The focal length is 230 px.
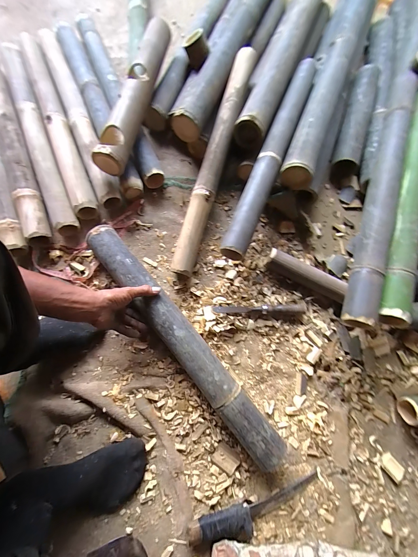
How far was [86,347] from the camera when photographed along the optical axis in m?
0.530

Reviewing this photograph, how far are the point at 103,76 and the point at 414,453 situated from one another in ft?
4.134

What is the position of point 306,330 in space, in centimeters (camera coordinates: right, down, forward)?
(24.0, 12.7, 57.4)

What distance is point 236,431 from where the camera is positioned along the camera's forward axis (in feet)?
1.517

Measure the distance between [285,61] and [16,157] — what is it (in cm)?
74.4

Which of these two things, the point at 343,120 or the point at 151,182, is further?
the point at 343,120

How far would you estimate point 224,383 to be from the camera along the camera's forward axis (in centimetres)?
47.6

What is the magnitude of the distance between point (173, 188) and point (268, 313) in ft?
1.394

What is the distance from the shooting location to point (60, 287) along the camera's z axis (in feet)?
1.311

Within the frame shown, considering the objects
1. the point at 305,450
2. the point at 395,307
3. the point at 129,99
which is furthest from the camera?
the point at 129,99

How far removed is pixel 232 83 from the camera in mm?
616

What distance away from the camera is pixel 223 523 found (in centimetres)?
45.0

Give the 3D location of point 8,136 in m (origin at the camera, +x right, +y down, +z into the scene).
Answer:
(-0.509, -0.361, 0.594)

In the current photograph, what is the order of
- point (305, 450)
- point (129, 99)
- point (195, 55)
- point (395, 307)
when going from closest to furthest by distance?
point (395, 307) → point (305, 450) → point (129, 99) → point (195, 55)

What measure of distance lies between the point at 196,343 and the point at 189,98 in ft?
1.972

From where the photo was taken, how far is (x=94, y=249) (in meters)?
0.538

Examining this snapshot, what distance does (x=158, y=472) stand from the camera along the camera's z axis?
19.35 inches

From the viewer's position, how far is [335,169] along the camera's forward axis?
69.5 centimetres

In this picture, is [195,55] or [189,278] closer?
[189,278]

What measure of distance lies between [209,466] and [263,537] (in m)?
0.164

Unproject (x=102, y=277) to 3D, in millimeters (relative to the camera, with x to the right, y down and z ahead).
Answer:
(-260, -1, 570)

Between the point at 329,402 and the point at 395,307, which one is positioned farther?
the point at 329,402

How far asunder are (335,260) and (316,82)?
1.683 ft
